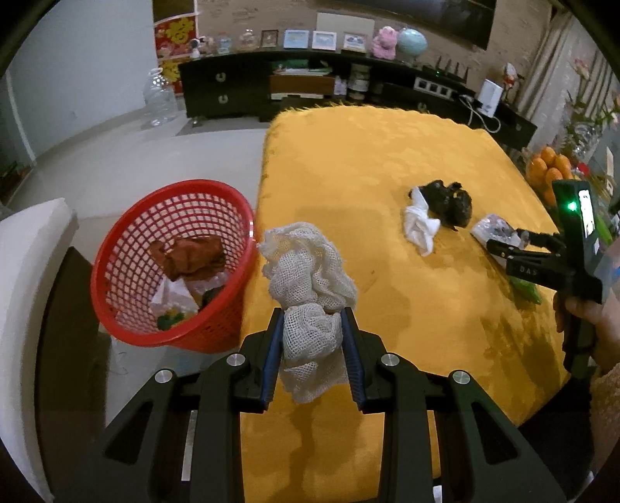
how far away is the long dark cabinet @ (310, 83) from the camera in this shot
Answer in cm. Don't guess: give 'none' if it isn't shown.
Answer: 105.8 cm.
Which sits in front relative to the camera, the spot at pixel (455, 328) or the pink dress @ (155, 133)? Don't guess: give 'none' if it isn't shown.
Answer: none
